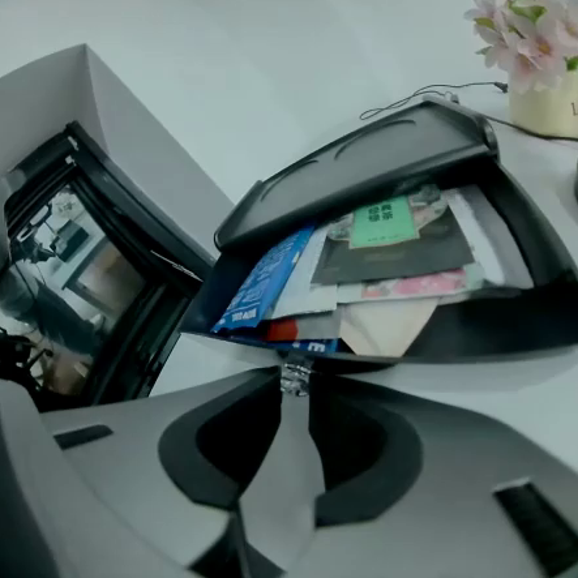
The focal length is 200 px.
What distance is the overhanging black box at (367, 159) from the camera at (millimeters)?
131 mm.

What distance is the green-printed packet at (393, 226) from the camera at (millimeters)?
102 mm.

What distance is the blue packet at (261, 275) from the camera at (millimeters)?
143 mm.

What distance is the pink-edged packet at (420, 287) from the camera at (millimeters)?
79 mm.

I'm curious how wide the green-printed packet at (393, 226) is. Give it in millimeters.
38 mm.

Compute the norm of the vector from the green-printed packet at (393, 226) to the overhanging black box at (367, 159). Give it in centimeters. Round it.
7 cm.

